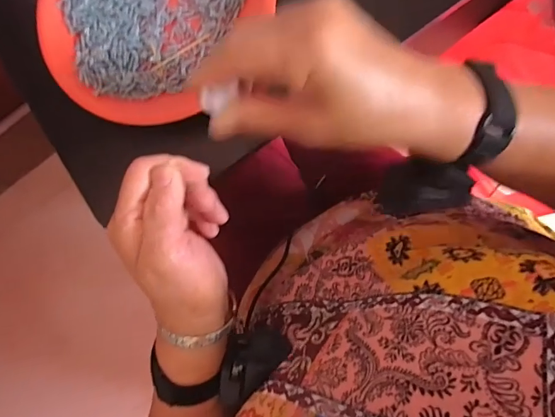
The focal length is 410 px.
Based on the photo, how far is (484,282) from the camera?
0.771ft

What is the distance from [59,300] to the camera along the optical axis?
112.1 cm

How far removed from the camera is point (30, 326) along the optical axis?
3.690ft

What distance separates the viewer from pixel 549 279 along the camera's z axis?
22.0 cm

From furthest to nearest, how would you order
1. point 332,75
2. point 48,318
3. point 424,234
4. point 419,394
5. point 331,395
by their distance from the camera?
point 48,318 → point 424,234 → point 331,395 → point 419,394 → point 332,75

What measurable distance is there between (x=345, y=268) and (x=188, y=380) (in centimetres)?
13.6

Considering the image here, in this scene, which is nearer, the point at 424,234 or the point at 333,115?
the point at 333,115

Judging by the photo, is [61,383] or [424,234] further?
[61,383]

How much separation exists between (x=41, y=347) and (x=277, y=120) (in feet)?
3.873

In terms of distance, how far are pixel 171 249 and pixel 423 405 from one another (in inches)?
5.94

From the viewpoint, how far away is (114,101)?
32.3cm

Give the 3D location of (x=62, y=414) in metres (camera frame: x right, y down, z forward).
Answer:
(-0.564, 0.531, 1.118)

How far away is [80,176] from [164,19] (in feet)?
0.508

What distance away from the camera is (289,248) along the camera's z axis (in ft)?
1.390

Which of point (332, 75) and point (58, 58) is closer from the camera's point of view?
point (332, 75)

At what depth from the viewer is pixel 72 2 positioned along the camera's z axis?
0.330 meters

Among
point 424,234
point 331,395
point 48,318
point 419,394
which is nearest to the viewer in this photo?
point 419,394

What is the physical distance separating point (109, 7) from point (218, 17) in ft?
0.313

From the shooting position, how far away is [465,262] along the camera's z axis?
252mm

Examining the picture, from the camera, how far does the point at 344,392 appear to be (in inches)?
9.31

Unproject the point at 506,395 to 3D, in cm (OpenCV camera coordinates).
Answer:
(10.2, 8.3, 19.6)

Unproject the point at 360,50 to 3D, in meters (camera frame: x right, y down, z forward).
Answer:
(0.042, -0.080, 0.201)

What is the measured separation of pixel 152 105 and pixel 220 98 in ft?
0.399
